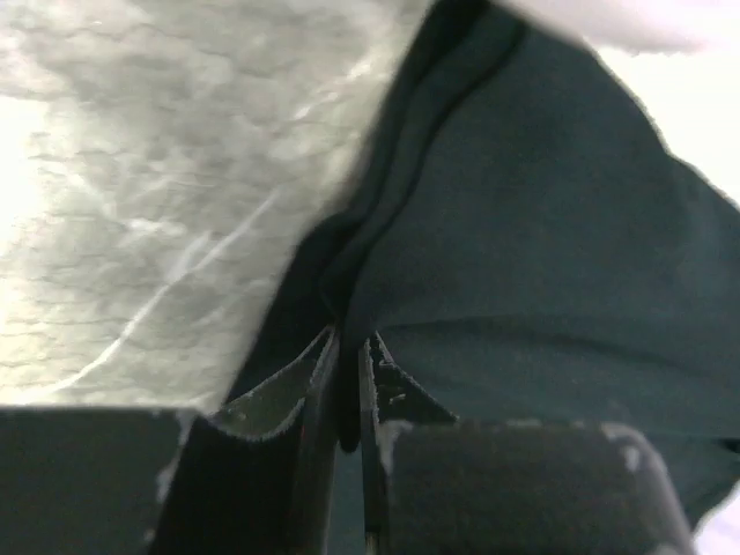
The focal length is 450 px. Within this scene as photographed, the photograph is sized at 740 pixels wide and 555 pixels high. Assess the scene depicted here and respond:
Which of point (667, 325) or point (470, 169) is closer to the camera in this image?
point (470, 169)

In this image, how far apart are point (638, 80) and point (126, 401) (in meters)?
0.215

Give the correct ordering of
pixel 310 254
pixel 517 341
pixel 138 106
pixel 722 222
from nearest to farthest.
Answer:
1. pixel 138 106
2. pixel 310 254
3. pixel 517 341
4. pixel 722 222

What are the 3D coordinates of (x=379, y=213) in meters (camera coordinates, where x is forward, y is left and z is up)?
(0.146, -0.004, 0.022)

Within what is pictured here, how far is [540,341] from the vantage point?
0.679 feet

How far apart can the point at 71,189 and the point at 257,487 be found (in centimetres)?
9.4

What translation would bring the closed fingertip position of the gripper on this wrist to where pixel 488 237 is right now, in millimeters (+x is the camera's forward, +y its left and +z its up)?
(20, -51, 34)

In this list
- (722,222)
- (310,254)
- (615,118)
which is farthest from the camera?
(722,222)

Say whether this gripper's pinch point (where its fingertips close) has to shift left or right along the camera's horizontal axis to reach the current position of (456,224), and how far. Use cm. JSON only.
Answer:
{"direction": "right", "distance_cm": 3.7}

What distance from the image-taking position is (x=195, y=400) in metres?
0.151

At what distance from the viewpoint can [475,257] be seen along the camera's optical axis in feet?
0.556

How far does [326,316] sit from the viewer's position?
155mm

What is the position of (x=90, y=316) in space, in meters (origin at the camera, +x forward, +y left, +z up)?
(0.122, 0.076, -0.010)

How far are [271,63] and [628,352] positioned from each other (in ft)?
0.759

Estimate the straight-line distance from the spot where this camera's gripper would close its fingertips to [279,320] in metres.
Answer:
0.024

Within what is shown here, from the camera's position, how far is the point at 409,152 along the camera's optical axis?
142 mm

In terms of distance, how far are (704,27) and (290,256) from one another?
0.180 meters

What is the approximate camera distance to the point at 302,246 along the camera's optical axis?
0.141 metres

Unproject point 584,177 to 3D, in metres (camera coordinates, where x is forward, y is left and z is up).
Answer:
(0.178, -0.085, 0.041)

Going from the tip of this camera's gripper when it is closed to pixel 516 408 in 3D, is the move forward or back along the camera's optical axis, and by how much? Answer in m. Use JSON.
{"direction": "forward", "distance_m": 0.070}

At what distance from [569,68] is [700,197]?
0.388ft

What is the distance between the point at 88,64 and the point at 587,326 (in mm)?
218

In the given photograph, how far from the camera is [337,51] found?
0.118 meters

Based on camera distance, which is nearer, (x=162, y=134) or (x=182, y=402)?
(x=162, y=134)

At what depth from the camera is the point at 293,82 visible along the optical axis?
116 mm

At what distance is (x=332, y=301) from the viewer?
0.496 feet

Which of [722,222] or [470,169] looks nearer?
[470,169]
